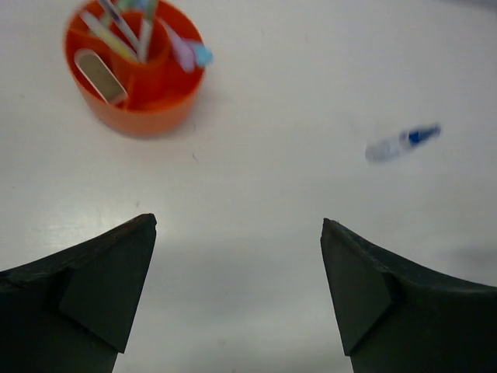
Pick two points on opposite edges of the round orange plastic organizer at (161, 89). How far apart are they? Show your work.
Physical span ≈ 14.2 cm
Opposite edges: (68, 66), (203, 70)
Span in the image = √((203 - 68)² + (70 - 66)²) = 135 px
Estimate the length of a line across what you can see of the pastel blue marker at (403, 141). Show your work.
Physical span ≈ 3.0 cm
Opposite edges: (400, 134), (407, 152)
Span in the image = √((407 - 400)² + (152 - 134)²) = 19 px
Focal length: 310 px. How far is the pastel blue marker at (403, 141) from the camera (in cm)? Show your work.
Depth = focal length × physical span / span in the image = 310 × 3.0 / 19 = 48.9 cm
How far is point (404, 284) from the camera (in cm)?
6.9
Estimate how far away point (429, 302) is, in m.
0.059
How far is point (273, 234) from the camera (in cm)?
45.2
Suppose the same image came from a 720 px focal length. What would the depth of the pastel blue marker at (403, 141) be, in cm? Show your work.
Depth = focal length × physical span / span in the image = 720 × 3.0 / 19 = 113.7 cm
